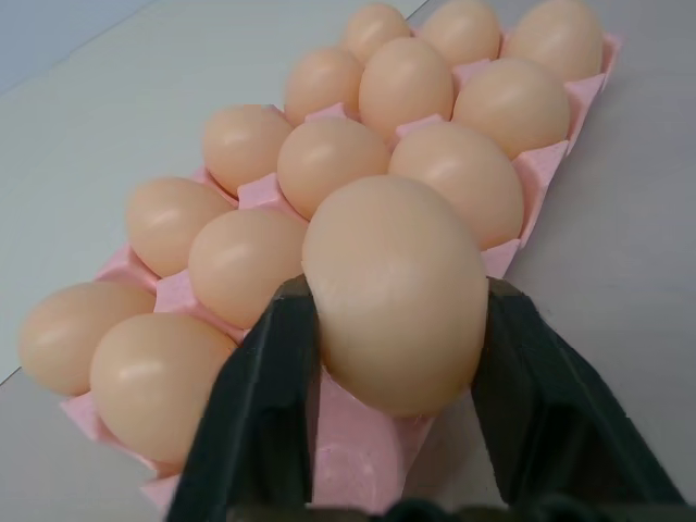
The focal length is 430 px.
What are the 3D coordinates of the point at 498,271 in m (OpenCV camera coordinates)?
(0.035, 0.002, 0.100)

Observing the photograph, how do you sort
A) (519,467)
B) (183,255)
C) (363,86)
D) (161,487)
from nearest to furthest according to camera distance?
1. (519,467)
2. (161,487)
3. (183,255)
4. (363,86)

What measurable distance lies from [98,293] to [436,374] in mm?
116

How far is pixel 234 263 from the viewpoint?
0.402 feet

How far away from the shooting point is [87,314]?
0.133 m

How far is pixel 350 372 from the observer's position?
0.080 metres

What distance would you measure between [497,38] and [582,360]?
0.533 feet

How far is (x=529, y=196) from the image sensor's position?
5.28 inches

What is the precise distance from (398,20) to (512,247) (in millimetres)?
155

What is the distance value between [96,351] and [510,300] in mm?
107

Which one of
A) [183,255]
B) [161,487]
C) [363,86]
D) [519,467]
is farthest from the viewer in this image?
[363,86]

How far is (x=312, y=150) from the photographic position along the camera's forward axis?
0.463 feet

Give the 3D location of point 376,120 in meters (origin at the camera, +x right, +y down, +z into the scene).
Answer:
(0.012, -0.056, 0.169)

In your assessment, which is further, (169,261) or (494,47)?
(494,47)

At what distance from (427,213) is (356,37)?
161 millimetres

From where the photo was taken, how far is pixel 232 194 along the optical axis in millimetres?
176

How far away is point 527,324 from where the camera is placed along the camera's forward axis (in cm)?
7.3

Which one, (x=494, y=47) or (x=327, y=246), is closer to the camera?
(x=327, y=246)

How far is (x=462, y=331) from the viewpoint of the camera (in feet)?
0.251

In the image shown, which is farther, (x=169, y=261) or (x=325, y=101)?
(x=325, y=101)

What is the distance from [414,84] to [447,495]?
0.139 m

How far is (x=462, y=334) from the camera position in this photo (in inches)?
3.01

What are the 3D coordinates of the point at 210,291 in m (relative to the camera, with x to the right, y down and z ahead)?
(-0.040, 0.008, 0.125)
